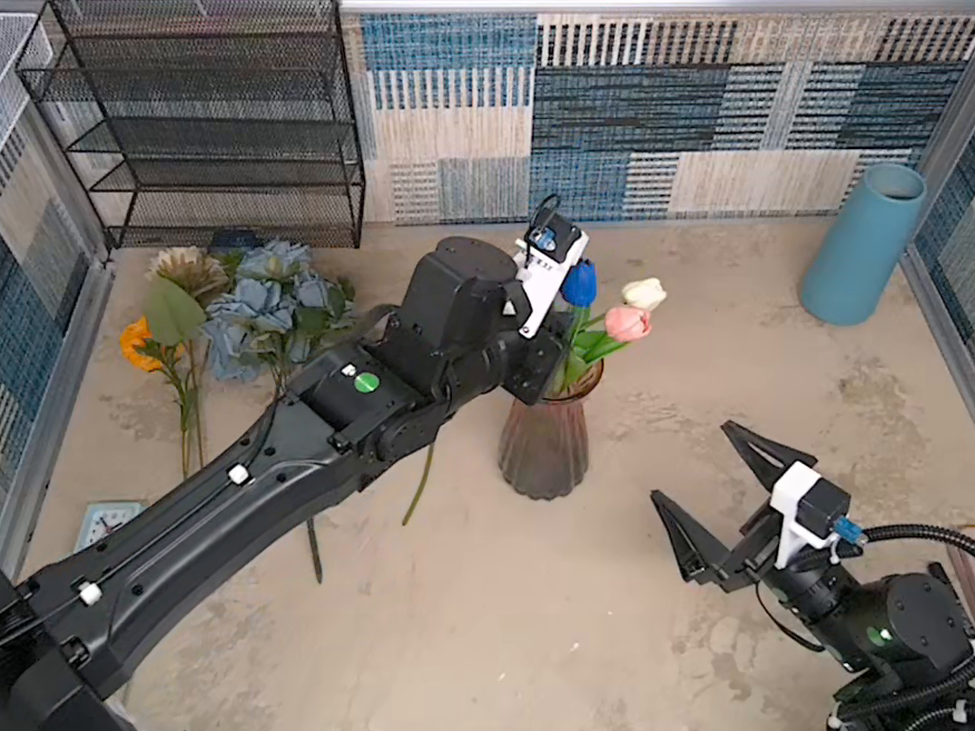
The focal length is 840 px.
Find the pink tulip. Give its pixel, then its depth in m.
(622, 324), 0.749 m
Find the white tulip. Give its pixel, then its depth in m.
(644, 293), 0.839 m
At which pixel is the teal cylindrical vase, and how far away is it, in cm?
(857, 269), 105.8 cm
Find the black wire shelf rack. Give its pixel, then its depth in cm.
(173, 114), 112.3 cm
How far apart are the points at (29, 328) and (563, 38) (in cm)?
77.3
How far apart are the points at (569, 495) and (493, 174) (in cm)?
48.9
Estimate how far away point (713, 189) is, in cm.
125.3
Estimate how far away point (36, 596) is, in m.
0.429
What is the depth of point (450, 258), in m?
0.550
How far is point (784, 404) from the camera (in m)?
1.053
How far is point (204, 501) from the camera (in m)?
0.467
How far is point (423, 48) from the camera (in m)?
1.058
